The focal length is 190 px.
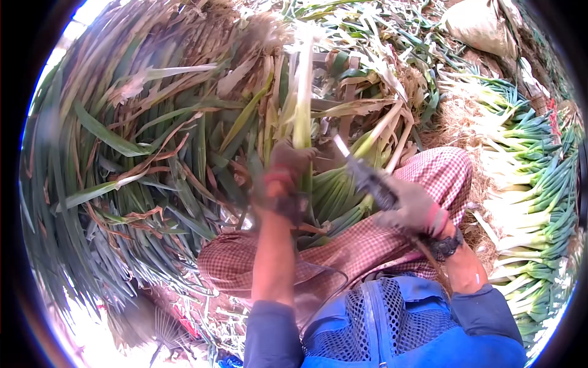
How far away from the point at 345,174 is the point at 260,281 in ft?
1.123

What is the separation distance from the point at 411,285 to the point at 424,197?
0.484 ft

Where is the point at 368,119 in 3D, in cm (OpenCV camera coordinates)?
(21.3, -23.2, 59.5)

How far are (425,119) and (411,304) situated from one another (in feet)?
2.433

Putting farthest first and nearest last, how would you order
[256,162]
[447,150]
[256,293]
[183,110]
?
1. [256,162]
2. [183,110]
3. [447,150]
4. [256,293]

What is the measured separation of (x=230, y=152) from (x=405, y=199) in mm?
455

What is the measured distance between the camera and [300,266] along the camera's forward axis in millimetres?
380

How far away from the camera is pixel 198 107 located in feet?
1.296

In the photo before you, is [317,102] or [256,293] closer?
[256,293]

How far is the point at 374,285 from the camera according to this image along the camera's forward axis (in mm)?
222

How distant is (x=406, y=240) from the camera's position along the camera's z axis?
33.1 centimetres

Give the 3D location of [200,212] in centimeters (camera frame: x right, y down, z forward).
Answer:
(-29.0, 7.1, 44.9)

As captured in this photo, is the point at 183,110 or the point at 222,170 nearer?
the point at 183,110

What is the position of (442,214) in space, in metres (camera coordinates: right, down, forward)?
(0.226, 0.046, 0.249)

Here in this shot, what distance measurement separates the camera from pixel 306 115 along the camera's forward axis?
41.9 centimetres

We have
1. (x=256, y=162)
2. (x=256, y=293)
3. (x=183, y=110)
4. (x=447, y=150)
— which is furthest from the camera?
(x=256, y=162)

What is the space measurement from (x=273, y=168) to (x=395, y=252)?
29.6cm

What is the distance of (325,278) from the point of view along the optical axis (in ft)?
1.206

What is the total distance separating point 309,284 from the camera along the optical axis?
1.201 feet

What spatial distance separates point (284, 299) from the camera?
0.274 m

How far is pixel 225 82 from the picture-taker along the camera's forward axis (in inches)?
17.13

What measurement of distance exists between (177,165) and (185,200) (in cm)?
9.3
